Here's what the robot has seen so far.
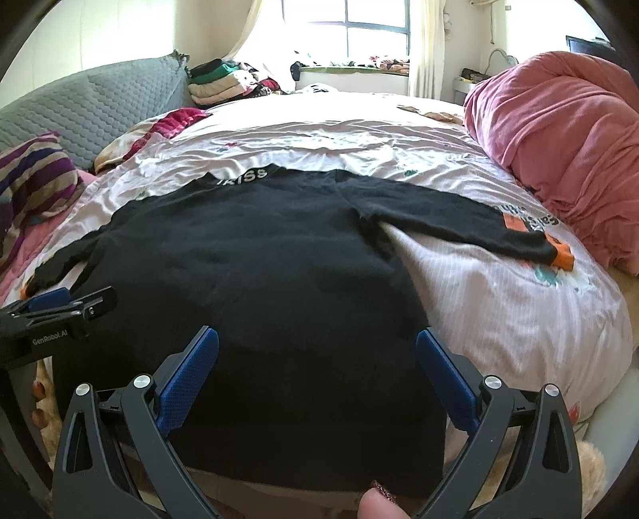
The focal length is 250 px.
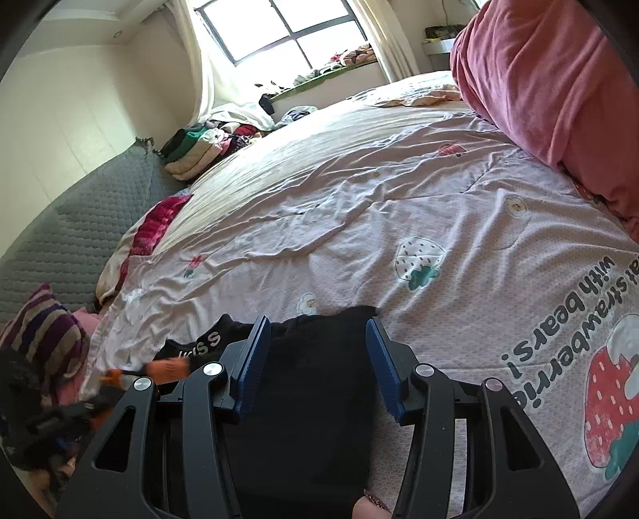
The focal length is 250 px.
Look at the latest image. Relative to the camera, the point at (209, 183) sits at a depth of 1194mm.
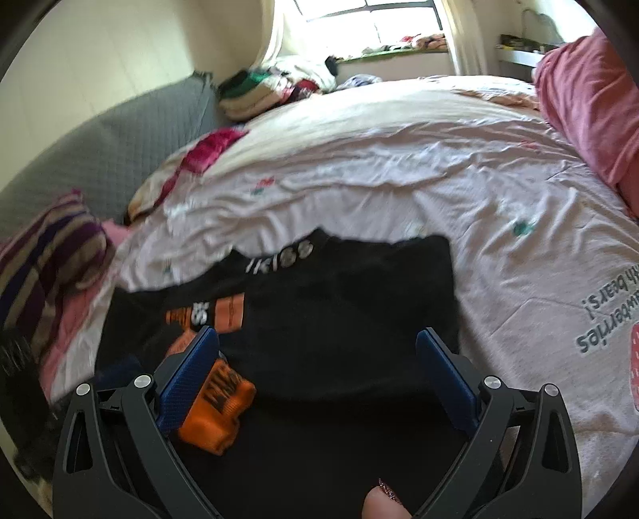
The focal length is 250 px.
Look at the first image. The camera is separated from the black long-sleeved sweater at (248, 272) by 238mm.
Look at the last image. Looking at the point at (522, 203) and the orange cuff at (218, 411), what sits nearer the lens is the orange cuff at (218, 411).
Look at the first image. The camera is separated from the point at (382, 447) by 125mm.
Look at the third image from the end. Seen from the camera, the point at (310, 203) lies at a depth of 336mm.
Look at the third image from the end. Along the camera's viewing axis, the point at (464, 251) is 229mm out.
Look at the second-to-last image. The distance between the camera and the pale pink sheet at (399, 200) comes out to 336mm.
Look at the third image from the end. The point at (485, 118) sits 460mm from the camera.
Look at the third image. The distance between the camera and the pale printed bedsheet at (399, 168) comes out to 392mm.
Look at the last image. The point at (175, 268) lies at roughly 405mm from the camera.
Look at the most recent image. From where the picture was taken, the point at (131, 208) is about 798mm away.
